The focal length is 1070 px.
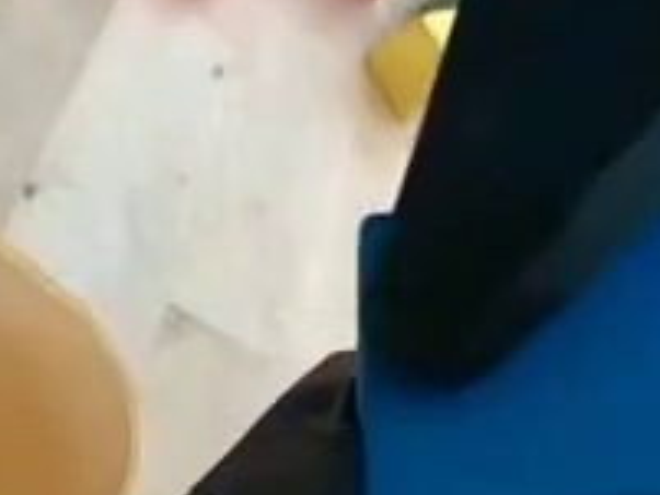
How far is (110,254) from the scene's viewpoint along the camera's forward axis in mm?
278

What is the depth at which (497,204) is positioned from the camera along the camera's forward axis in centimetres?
8.2

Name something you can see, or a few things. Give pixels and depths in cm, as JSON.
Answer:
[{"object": "cube", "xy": [540, 437], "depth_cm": 8.2}]

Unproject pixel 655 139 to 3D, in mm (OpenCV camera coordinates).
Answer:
(25, -8, 78)

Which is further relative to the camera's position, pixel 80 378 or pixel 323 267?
pixel 323 267

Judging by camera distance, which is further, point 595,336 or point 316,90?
point 316,90

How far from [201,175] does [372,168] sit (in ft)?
0.250

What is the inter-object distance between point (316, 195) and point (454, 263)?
260 millimetres

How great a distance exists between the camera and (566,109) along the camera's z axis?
8.1 cm

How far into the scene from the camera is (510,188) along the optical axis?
82 millimetres

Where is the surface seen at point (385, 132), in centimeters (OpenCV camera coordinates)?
(2.1, -4.1, 38.1)

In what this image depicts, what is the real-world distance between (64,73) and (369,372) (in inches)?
8.77

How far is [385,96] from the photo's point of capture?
1.269 ft

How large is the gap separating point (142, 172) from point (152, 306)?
39 millimetres

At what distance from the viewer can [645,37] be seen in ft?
0.259

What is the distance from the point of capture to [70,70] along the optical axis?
0.954ft

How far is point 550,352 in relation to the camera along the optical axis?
0.087m
